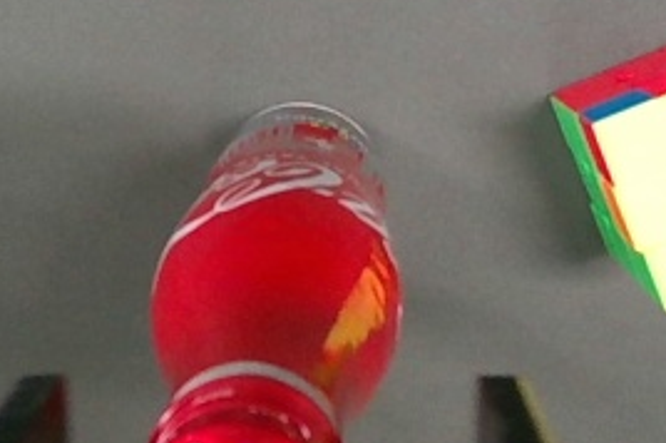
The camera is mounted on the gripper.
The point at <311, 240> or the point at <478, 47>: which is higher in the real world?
point at <311, 240>
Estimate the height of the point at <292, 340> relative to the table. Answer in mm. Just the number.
156
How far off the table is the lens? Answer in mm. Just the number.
301
